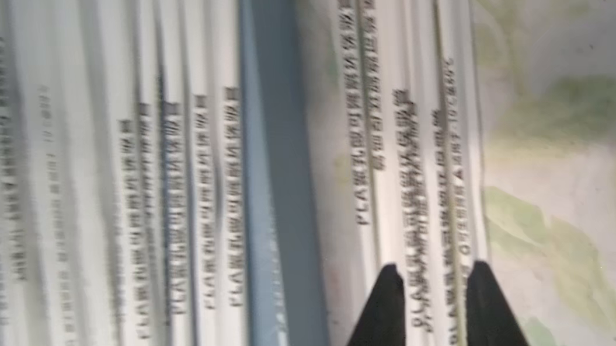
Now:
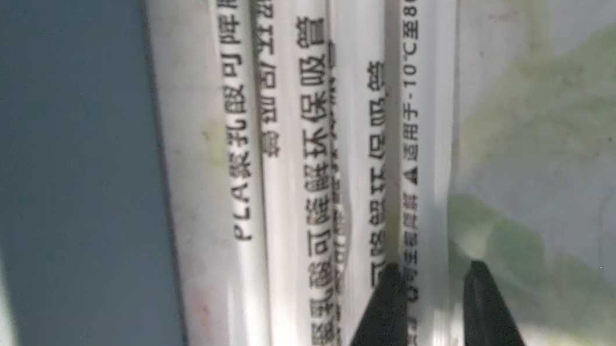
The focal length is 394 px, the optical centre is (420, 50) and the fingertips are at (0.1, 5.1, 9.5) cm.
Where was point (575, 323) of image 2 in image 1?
[569, 266]
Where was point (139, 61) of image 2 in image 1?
[301, 123]
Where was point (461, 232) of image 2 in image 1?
[490, 209]
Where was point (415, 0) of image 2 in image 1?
[452, 75]
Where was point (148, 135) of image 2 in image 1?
[306, 166]
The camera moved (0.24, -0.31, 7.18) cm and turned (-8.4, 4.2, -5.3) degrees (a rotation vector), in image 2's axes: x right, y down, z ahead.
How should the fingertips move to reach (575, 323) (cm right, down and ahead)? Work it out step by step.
In image 1: (569, 266)
Lens distortion: small
Without the rotation = (569, 266) rotated by (8.4, -4.2, 5.3) degrees = (512, 202)
Parallax in y = 202 - 323 = -121 px
Pixels from centre = 202 - 50 = 152 px
Depth = (focal length · move down - pixels from centre · move ahead) / parallax = (394 · (-0.31) - 152 · 7.18) / (-121) = (-122.14 - 1091.36) / (-121) = -1213.5 / (-121) = 10.0 cm
Right of the camera ≈ 3.9 cm
Down from the camera ≈ 6.5 cm
From the fingertips = (right, down, depth) - fingertips = (3.9, 6.5, 10.0) - (0.1, 5.1, 9.5) = (3.8, 1.4, 0.5) cm
Would closing now pinch that exact spot? maybe
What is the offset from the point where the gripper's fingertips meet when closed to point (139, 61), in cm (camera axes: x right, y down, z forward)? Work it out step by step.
In image 1: (301, 123)
Lens distortion: small
Without the rotation = (301, 123) rotated by (8.4, -4.2, 5.3) degrees = (267, 53)
Parallax in x = 267 - 139 = 128 px
Pixels from centre = 267 - 420 = -153 px
Depth = (focal length · move right - pixels from centre · move ahead) / parallax = (394 · 0.24 - (-153) · 7.18) / 128 = (94.56 - (-1098.54)) / 128 = 1193.1 / 128 = 9.3 cm
Right of the camera = (x - centre x) · depth / focal length = (139 - 420) · 9.3 / 394 = -6.6 cm
Down from the camera = (y - centre y) · depth / focal length = (61 - 50) · 9.3 / 394 = 0.3 cm
From the fingertips = (right, down, depth) - fingertips = (-6.6, 0.3, 9.3) - (0.1, 5.1, 9.5) = (-6.7, -4.8, -0.2) cm
Would closing now pinch that exact spot? no
